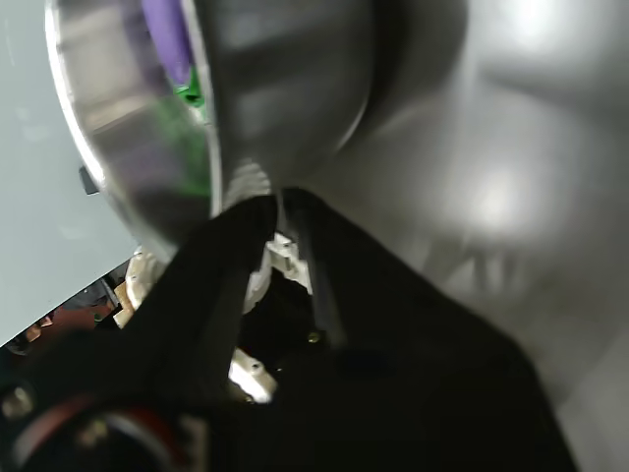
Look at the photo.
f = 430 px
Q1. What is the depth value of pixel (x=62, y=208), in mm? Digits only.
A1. 465

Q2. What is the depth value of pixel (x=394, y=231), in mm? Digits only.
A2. 233

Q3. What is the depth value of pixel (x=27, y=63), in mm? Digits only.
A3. 353

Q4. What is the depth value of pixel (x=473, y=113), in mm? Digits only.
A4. 160

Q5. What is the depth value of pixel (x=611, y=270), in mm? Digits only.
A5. 141

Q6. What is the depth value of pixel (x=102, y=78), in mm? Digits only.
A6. 250

